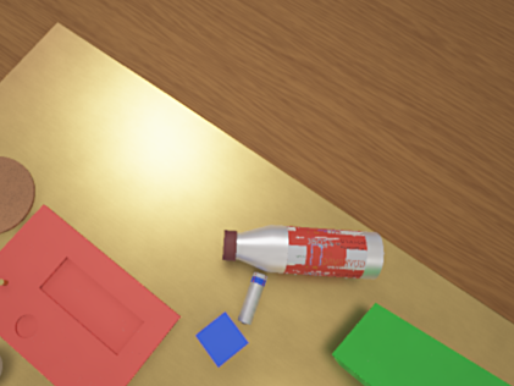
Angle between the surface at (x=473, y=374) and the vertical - 50°
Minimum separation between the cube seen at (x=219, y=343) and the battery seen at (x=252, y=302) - 0.005 m
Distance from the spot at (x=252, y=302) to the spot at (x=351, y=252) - 0.104 m
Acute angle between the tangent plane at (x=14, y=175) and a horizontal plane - 0°
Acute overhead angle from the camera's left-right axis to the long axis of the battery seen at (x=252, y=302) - 71°
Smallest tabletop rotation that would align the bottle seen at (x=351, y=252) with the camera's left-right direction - 3°
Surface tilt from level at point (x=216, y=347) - 0°
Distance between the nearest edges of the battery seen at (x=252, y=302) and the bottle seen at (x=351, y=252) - 0.004 m
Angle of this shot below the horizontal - 72°
